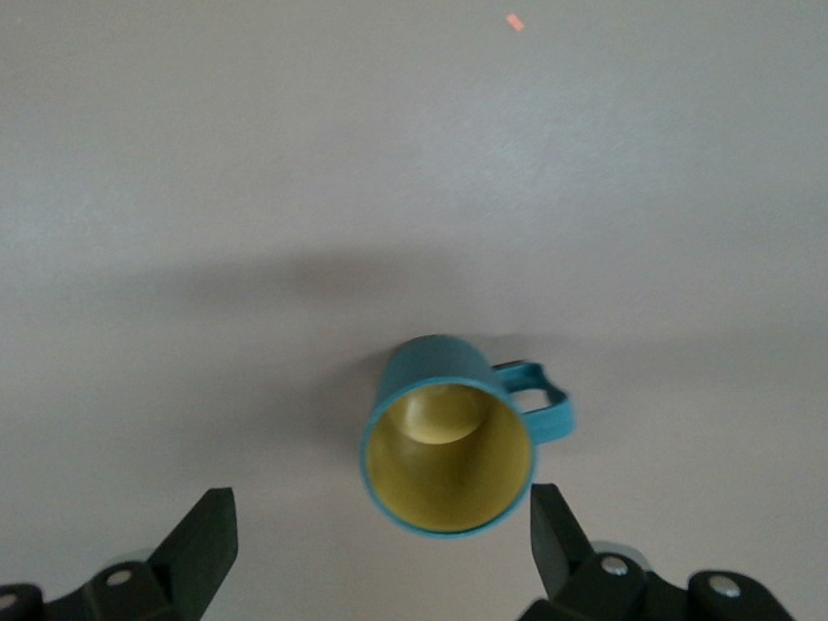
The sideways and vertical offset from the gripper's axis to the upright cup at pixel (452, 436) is 3.5 cm right and 4.0 cm down.
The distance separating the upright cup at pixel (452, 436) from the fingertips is 16.7 cm.
